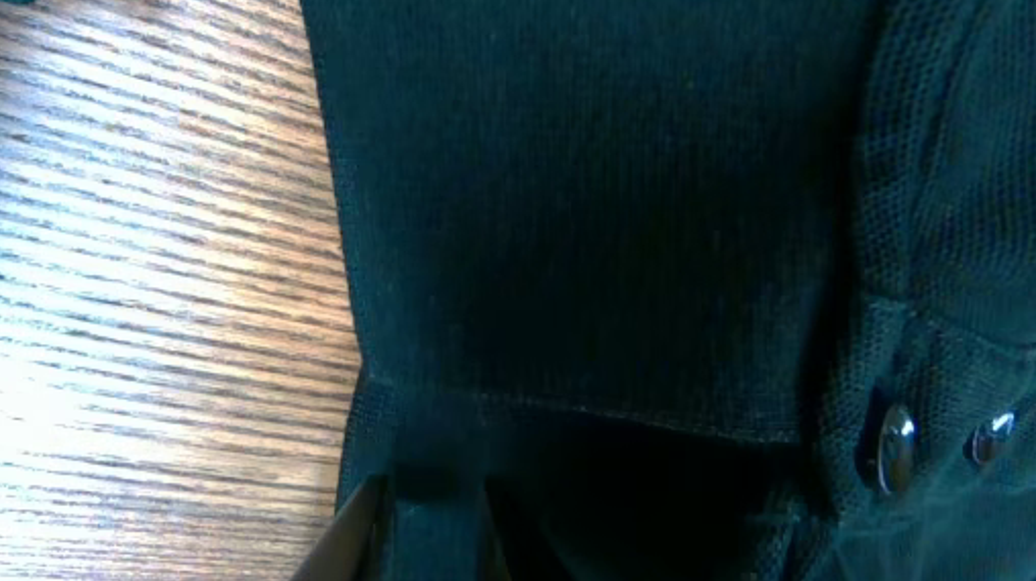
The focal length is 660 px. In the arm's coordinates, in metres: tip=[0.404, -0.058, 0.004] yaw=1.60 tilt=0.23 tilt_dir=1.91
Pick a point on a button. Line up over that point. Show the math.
Button: at (896, 447)
Where the gripper would land: (425, 477)
Offset right in the image ≈ 0.049 m
Offset up in the image ≈ 0.021 m
Image right, in the arm's axes = (cos(yaw), sin(yaw)) = (cos(1.60), sin(1.60)) = (-0.029, 1.000)
Image up, in the arm's axes = (-sin(yaw), cos(yaw)) = (-1.000, -0.029)
Move = offset right × image right + offset up × image up = 0.049 × (-0.029, 1.000) + 0.021 × (-1.000, -0.029) = (-0.022, 0.048) m
Target = tip + move = (0.404, -0.058) + (-0.022, 0.048) = (0.382, -0.010) m
Length of the move = √((-0.022)² + 0.048²) = 0.053 m
Lined up before the move (within 0.02 m)? 0.053 ≥ 0.02, so no
